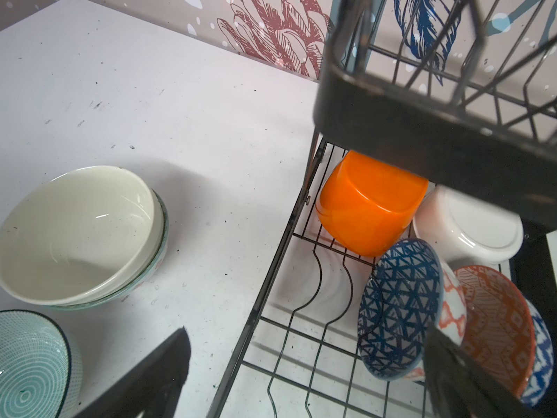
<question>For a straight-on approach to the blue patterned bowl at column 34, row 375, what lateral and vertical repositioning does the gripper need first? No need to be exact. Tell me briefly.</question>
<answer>Go 231 mm to the left and 122 mm down.</answer>
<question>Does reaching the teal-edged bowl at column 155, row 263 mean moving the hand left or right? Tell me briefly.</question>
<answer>Should be left.</answer>
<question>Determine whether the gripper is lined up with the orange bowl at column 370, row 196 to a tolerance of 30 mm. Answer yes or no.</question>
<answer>no</answer>
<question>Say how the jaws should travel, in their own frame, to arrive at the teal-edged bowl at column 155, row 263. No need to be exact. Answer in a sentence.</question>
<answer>The gripper should go 135 mm to the left, 51 mm down and 106 mm forward.</answer>
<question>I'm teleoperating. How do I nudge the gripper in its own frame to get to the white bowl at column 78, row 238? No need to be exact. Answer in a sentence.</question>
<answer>It's 229 mm to the left, 46 mm down and 137 mm forward.</answer>
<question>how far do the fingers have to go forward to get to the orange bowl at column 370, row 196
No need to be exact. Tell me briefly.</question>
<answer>139 mm in the pointing direction.</answer>
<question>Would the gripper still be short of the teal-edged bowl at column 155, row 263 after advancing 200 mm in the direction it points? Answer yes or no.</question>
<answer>no</answer>
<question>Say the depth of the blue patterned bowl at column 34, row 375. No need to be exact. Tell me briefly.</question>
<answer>About 199 mm from the camera.</answer>
